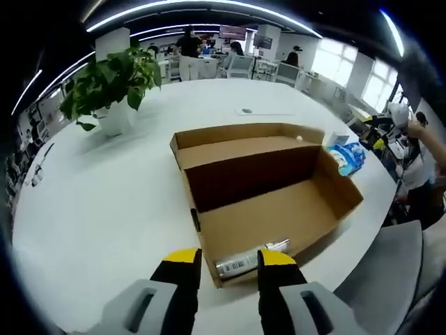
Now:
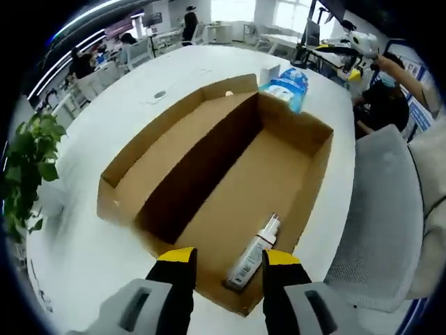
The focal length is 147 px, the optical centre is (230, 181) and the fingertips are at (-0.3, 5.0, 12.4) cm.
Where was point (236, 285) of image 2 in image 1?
[223, 273]
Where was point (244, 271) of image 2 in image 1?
[236, 264]
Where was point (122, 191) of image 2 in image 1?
[185, 154]
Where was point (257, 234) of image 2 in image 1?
[265, 245]
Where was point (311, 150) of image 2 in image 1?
[339, 211]
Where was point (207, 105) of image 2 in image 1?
[279, 138]
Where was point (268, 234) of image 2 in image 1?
[273, 249]
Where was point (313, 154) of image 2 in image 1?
[339, 216]
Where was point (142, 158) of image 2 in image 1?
[209, 145]
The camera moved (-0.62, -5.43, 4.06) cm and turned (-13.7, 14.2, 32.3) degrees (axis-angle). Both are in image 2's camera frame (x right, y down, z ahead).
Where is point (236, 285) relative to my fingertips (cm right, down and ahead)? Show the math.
In image 1: (223, 273)
Lens distortion: too large to triangulate
Depth by eye: about 15.3 cm
Right of the camera: about 0.8 cm
Down from the camera: about 13.1 cm
Offset = (right, down, depth) - fingertips = (0.8, 13.1, 15.3) - (-0.3, 5.0, 12.4) = (1.1, 8.1, 2.9) cm
Would the fingertips close on that exact spot? no
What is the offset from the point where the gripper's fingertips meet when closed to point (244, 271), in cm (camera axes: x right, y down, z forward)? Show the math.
In image 1: (236, 264)
Lens distortion: too large to triangulate
Depth by eye: about 16.0 cm
Right of the camera: about 1.8 cm
Down from the camera: about 11.4 cm
Offset = (right, down, depth) - fingertips = (1.8, 11.4, 16.0) - (-0.3, 5.0, 12.4) = (2.1, 6.4, 3.6) cm
Would the fingertips close on that exact spot? no
